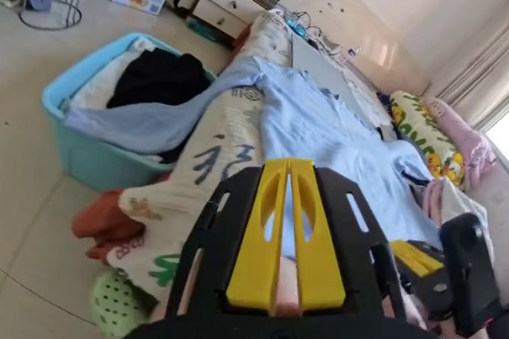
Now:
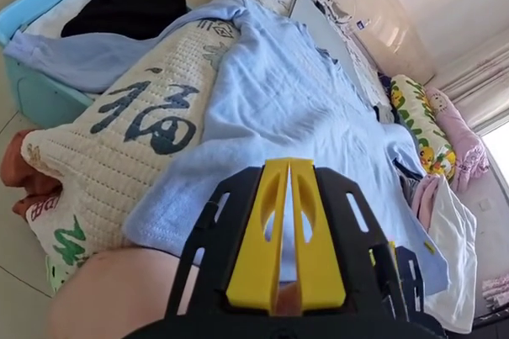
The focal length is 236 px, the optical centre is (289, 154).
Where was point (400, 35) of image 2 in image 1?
[390, 53]
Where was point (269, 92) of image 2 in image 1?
[297, 139]
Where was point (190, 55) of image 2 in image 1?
[238, 121]
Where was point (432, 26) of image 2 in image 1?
[417, 39]
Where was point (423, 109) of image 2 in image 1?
[424, 119]
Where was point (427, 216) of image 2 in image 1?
[438, 215]
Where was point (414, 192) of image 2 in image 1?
[423, 196]
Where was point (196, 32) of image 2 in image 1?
[233, 100]
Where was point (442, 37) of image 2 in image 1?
[429, 47]
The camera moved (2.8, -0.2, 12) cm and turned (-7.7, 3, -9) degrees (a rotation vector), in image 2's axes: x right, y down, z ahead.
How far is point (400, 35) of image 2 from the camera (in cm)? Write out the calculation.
In image 1: (390, 53)
Lens distortion: too large to triangulate
Estimated depth ≈ 210.5 cm
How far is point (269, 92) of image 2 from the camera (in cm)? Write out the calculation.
In image 1: (297, 139)
Lens distortion: small
With the camera's turn undone = (297, 139) rotated by (7.7, -3, 9) degrees = (290, 107)
Shift in x = 290 − 269 = 21 px
Pixels from centre = 290 − 289 = 1 px
Depth = (focal length × move right − pixels from centre × move ahead) ÷ shift = (236 × 2.8 − 1 × 12) ÷ 21 = (660.8 − 12) ÷ 21 = 648.8 ÷ 21 = 30.9 cm
